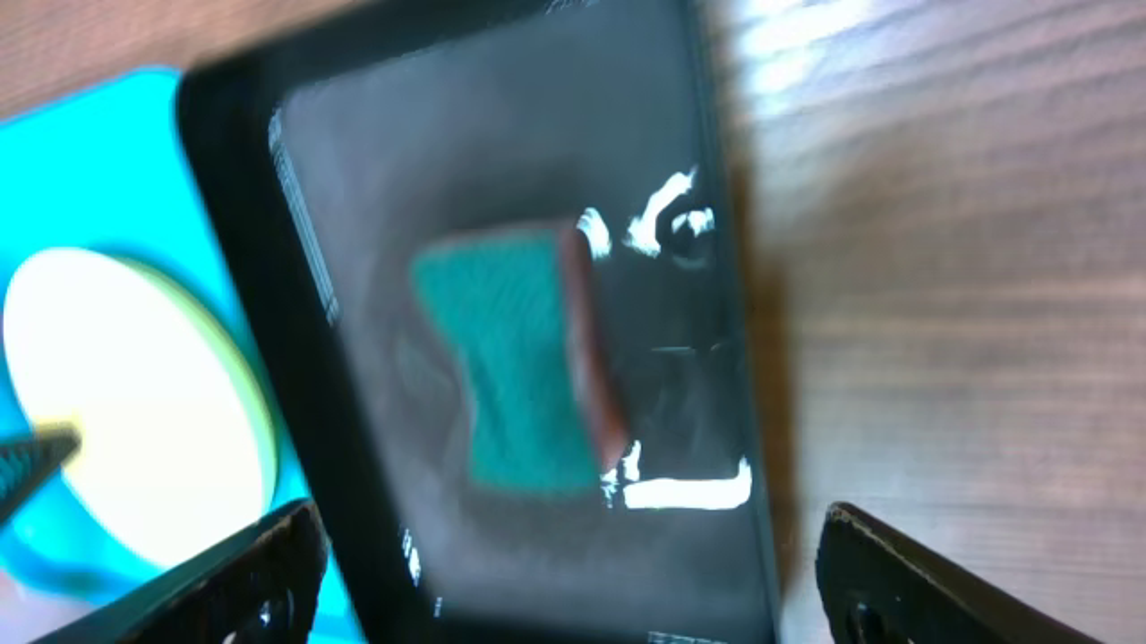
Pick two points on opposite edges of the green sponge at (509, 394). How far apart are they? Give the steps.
Actual size ≈ 11.0 cm
Edges: (481, 234), (527, 493)
Apparent size = √((527 − 481)² + (493 − 234)²) = 263 px
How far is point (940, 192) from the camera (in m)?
0.163
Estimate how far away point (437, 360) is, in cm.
24.5
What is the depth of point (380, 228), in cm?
23.3
